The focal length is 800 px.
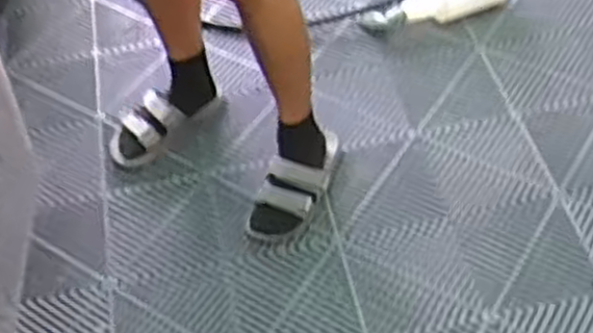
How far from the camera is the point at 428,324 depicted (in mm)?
1227

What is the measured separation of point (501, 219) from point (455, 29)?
47.2 cm

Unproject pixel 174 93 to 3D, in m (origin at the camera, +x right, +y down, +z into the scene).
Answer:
(-0.222, -0.133, 1.443)

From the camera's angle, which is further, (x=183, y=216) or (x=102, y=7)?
(x=102, y=7)

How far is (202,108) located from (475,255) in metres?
0.561

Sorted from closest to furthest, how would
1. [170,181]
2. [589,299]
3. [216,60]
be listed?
1. [589,299]
2. [170,181]
3. [216,60]

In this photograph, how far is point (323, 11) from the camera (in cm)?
168.3

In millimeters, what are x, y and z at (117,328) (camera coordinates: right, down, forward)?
(-278, 251, 1235)

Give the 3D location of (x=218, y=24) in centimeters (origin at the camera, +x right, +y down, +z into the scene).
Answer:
(-16.4, -30.0, 168.3)

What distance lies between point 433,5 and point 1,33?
91.2cm

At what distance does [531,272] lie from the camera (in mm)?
1276

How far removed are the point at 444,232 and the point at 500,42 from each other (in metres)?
0.492

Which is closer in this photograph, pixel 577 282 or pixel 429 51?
pixel 577 282

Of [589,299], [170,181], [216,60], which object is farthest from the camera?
[216,60]

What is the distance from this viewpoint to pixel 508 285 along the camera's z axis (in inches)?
49.73

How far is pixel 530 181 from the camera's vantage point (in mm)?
1395

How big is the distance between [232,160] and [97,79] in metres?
0.350

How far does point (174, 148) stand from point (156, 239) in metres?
0.183

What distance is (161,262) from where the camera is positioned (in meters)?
1.312

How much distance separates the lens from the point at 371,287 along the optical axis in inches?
50.24

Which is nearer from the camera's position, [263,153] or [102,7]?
[263,153]

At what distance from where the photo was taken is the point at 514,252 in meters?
1.303

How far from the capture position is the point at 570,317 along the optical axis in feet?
4.048
